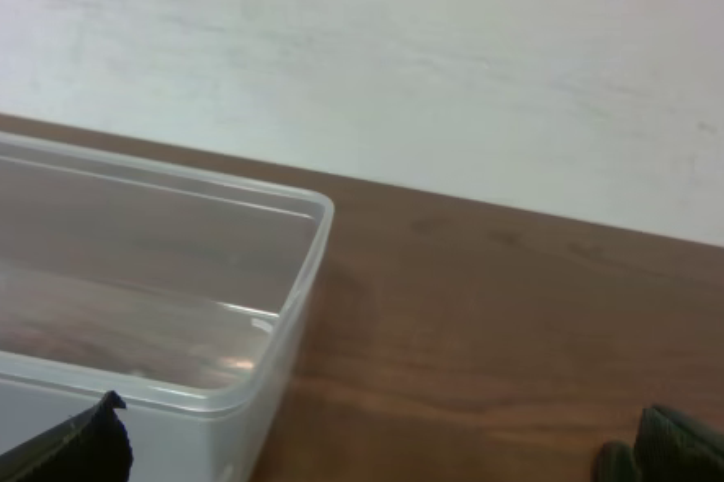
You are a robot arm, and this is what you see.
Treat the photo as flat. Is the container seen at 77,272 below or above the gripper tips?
above
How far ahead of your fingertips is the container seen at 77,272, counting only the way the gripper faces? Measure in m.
approximately 0.273 m
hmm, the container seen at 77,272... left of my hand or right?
left
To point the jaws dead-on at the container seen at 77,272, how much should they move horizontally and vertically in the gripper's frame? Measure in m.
left 0.220 m; down 0.100 m
